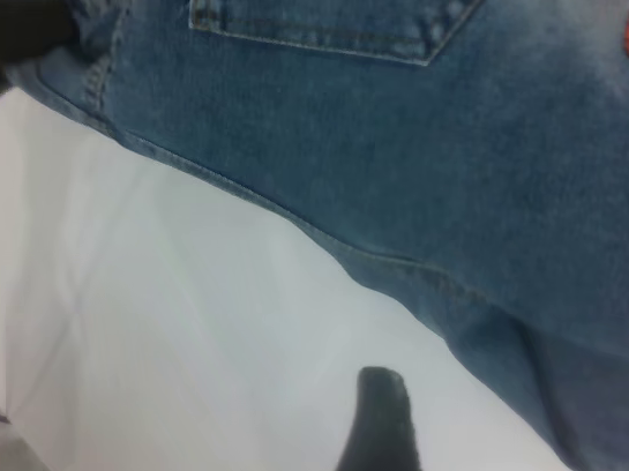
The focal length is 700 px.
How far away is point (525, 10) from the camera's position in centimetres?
23.6

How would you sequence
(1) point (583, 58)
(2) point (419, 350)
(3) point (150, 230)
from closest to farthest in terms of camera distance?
(1) point (583, 58)
(2) point (419, 350)
(3) point (150, 230)

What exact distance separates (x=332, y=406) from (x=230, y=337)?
0.266 ft

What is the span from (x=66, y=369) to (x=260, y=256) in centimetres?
23.1

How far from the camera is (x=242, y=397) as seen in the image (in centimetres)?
41.0

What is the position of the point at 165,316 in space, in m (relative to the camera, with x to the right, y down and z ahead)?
(-0.096, 0.053, 0.451)

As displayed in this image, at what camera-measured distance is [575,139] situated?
23.8 cm

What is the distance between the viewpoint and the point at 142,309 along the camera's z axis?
466 mm

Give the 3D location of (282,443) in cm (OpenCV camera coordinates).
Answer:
(-1.8, 11.6, 39.2)

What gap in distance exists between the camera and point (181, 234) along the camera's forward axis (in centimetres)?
43.5

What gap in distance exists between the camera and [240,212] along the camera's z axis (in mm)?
400

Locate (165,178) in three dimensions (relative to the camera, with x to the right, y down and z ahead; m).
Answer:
(-0.094, -0.036, 0.442)

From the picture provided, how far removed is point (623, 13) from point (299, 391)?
0.242 metres

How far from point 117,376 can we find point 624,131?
377 millimetres

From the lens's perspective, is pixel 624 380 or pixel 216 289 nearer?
pixel 624 380

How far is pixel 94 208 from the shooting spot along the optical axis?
49.5cm

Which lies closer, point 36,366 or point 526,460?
point 526,460

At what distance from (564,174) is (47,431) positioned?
1.543ft

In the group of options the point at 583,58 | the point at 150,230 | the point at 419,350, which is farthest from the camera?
the point at 150,230

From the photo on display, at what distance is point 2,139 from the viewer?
57.1cm

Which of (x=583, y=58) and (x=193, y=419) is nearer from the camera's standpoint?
(x=583, y=58)

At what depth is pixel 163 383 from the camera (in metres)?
0.458

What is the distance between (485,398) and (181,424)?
0.219 meters
